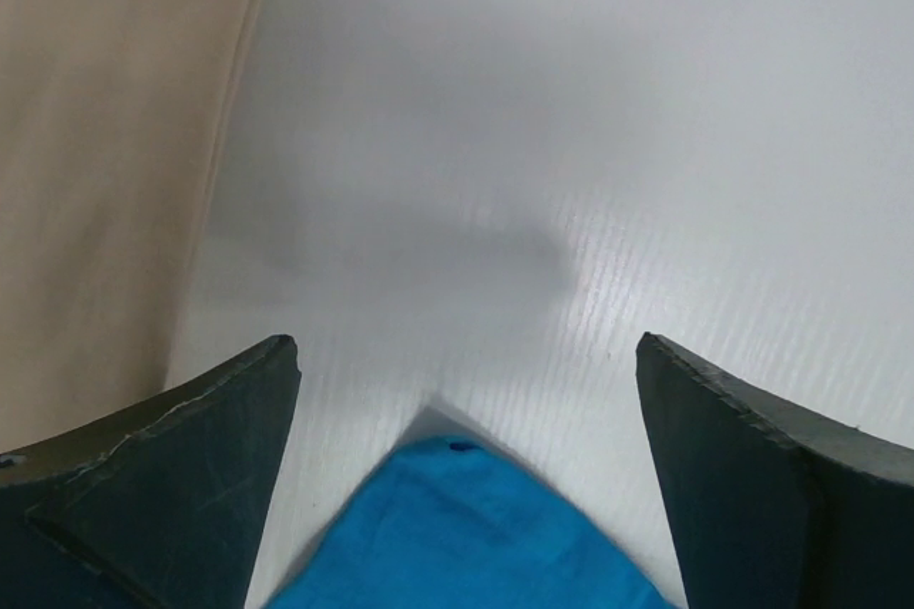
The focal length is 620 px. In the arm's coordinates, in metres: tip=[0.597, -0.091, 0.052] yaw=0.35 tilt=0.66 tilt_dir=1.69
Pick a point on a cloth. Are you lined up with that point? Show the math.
Cloth: at (453, 537)
Where the gripper would land if lowered vertically: (450, 308)
Error right in the image ≈ 0.000 m
Error up in the image ≈ -0.076 m
Image right, in the arm's axes = (cos(yaw), sin(yaw)) = (cos(0.35), sin(0.35)) = (0.939, 0.343)
Image up, in the arm's axes = (-sin(yaw), cos(yaw)) = (-0.343, 0.939)
Move = error right × image right + error up × image up = 0.000 × (0.939, 0.343) + (-0.076) × (-0.343, 0.939) = (0.026, -0.071) m
New position = tip + move = (0.597, -0.091) + (0.026, -0.071) = (0.623, -0.162) m
Length of the move = √(0.026² + (-0.071)²) = 0.076 m
Lined up (within 0.02 m)? 0.076 ≥ 0.02, so no
